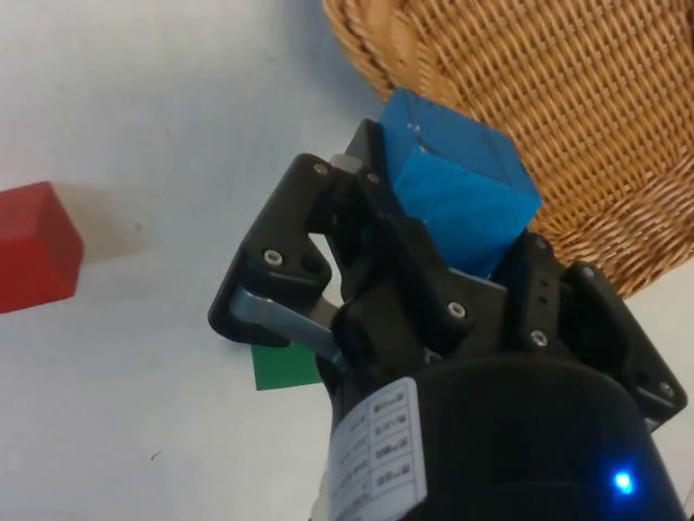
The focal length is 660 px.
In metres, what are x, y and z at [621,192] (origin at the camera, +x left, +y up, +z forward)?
(-0.181, 0.053, 0.441)

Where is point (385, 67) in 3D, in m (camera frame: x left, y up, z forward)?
(-0.016, 0.091, 0.295)

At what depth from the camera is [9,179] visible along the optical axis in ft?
1.23

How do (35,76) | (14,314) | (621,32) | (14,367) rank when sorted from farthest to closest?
(14,367), (14,314), (621,32), (35,76)

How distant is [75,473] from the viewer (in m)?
0.57

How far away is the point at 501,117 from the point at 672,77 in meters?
0.10

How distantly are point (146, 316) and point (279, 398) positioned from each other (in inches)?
5.56

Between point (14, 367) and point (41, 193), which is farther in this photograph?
point (14, 367)

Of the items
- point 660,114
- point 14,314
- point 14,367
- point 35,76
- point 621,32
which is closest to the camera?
point 35,76

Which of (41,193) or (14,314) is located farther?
(14,314)

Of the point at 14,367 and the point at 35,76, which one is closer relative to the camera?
the point at 35,76

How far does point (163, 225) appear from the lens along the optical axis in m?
0.41

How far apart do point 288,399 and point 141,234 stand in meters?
0.20

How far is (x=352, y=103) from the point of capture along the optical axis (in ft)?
1.25

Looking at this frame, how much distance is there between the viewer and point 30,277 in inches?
14.15

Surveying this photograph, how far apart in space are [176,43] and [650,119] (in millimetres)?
281

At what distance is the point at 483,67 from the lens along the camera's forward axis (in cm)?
36.5

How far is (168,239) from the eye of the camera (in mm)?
421

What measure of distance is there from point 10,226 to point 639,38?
35.7 centimetres

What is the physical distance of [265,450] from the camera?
1.951ft

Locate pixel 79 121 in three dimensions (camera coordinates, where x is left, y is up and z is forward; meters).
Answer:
(0.146, 0.082, 0.360)

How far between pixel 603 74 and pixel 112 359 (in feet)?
1.24

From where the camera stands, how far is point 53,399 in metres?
0.50
